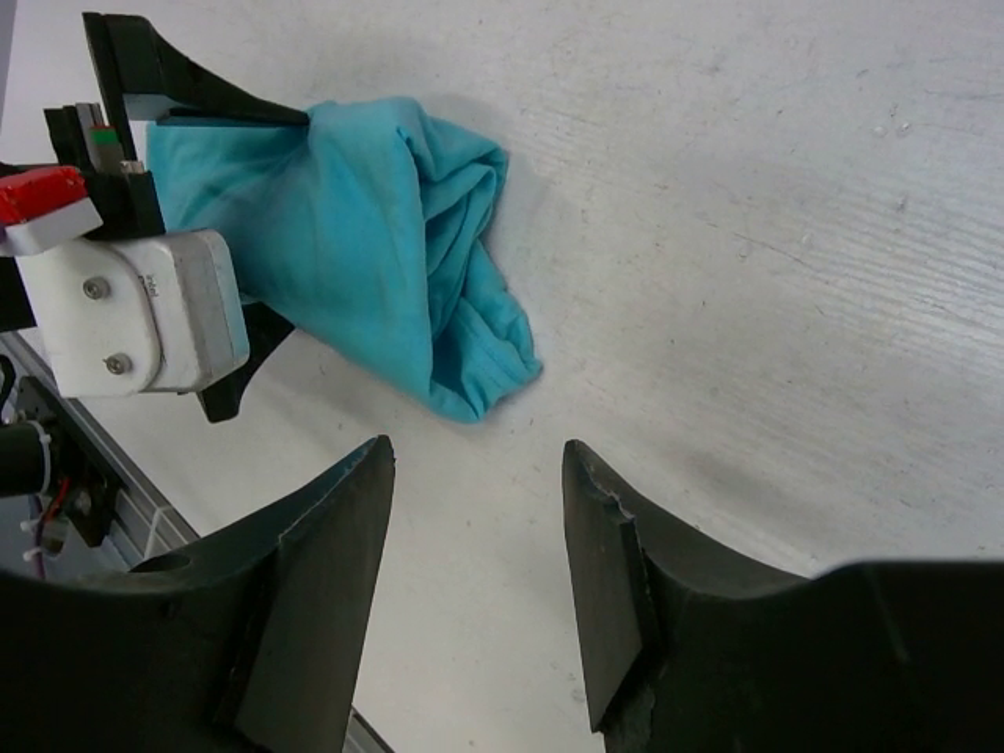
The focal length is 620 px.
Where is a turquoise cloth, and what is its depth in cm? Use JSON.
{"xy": [350, 218], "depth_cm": 24.9}
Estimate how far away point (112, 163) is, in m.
0.187
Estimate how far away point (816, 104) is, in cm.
19.8
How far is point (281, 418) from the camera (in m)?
0.363
